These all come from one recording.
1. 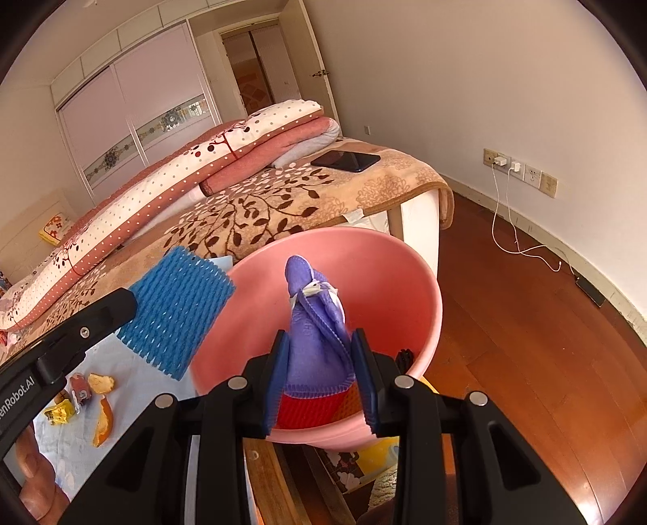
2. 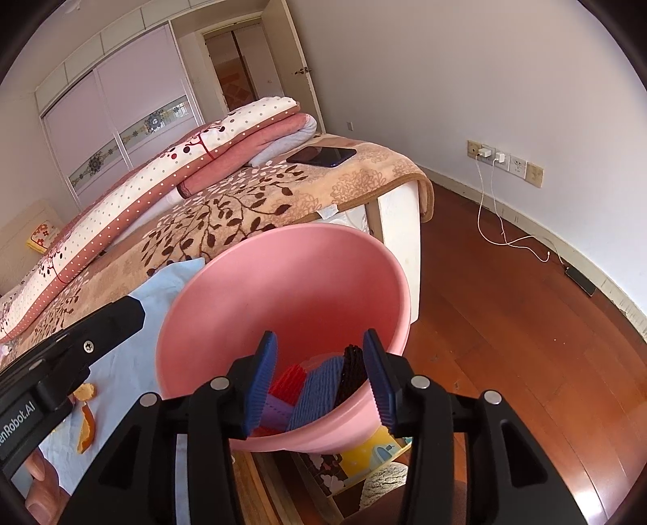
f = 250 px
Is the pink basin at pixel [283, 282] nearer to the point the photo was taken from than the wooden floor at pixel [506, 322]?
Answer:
yes
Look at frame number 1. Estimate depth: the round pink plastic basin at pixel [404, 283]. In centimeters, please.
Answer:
about 22.8 cm
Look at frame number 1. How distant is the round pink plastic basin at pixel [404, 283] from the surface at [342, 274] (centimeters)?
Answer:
about 8.5 cm
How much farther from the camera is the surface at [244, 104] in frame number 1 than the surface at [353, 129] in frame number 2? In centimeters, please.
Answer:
56.5 cm
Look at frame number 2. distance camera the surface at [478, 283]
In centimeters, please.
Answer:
about 73.5 cm
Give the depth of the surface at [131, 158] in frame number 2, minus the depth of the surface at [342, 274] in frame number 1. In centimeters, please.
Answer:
148.0 cm
